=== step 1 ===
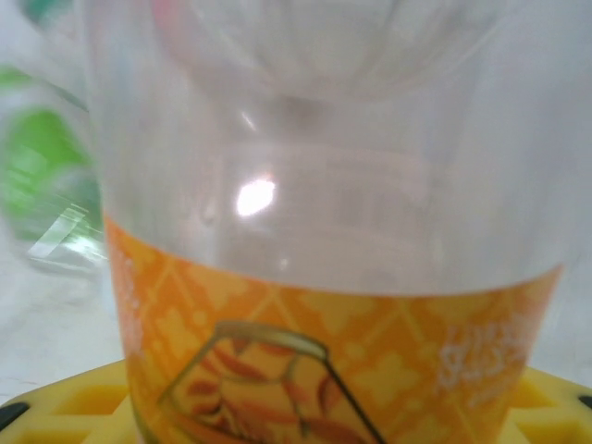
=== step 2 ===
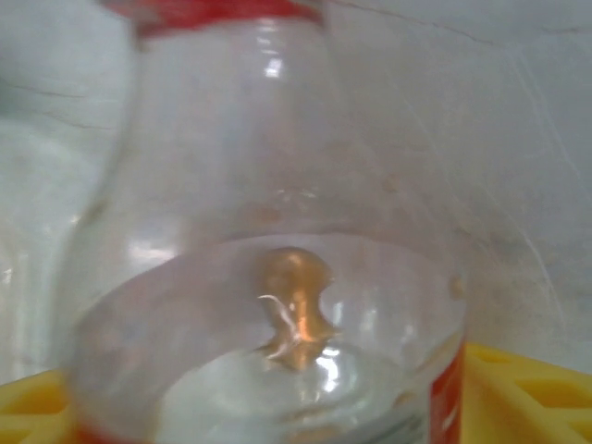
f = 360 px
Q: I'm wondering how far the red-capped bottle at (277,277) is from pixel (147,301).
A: about 4.1 centimeters
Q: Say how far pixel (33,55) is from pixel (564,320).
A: about 14.3 centimeters
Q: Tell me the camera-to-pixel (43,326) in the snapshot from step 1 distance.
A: about 23.5 centimeters
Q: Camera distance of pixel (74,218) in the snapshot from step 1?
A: about 16.3 centimeters
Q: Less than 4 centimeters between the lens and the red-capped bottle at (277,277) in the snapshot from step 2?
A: no
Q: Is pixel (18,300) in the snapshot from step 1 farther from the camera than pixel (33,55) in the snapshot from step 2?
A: yes
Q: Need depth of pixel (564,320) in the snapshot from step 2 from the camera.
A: about 8.6 centimeters
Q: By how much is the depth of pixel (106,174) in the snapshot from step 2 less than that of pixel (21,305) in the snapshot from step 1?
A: 14.2 centimeters
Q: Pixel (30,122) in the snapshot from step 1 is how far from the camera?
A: about 17.4 centimeters
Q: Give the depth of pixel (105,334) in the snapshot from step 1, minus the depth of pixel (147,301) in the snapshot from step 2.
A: 11.7 centimeters
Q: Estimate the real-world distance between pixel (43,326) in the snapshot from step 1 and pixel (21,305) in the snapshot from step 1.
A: about 2.4 centimeters
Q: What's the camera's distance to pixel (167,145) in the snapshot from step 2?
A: about 9.4 centimeters
